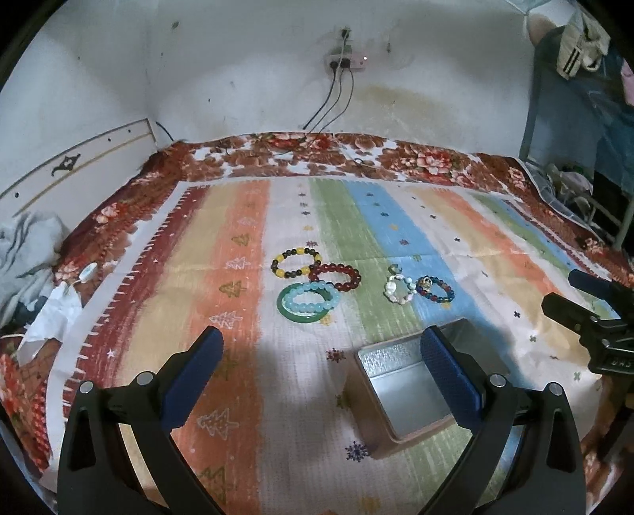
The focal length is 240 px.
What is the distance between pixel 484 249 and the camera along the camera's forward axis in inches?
19.09

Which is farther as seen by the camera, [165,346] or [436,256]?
[436,256]

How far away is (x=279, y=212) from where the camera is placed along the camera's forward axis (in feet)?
1.790

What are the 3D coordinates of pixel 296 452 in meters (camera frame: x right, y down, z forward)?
(-0.022, 0.173, 0.170)

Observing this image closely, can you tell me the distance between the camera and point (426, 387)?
0.763ft

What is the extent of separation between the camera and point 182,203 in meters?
0.580

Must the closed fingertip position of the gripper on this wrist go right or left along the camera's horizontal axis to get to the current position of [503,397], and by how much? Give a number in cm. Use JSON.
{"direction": "right", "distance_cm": 5.8}

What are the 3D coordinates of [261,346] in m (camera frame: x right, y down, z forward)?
(-0.070, 0.099, 0.268)

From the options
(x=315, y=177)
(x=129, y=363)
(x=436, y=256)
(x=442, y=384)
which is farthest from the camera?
(x=315, y=177)

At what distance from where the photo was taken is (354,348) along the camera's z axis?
0.918ft

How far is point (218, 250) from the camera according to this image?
418 millimetres

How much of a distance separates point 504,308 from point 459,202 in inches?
19.09

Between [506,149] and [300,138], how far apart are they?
48.87 inches

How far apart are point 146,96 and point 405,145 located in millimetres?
1326

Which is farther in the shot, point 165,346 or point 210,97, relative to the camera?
point 210,97

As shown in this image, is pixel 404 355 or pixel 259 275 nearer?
pixel 404 355

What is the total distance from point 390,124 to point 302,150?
470mm

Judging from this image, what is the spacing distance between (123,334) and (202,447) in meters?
0.195

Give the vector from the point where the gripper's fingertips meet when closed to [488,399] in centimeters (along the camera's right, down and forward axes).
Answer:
(5.4, 1.0, -7.5)

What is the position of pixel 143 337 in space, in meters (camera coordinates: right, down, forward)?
(-0.235, 0.100, 0.247)

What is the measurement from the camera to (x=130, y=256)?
38.2 centimetres

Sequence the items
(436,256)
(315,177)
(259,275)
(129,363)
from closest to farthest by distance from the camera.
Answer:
(129,363) < (259,275) < (436,256) < (315,177)

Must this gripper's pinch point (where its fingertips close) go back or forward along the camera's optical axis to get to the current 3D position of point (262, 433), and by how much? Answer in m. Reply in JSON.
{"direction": "forward", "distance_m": 0.053}

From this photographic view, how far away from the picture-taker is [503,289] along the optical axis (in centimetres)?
37.3

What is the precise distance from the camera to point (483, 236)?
1.747ft

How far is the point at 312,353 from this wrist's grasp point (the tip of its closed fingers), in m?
0.156

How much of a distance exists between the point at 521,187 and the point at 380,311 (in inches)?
48.43
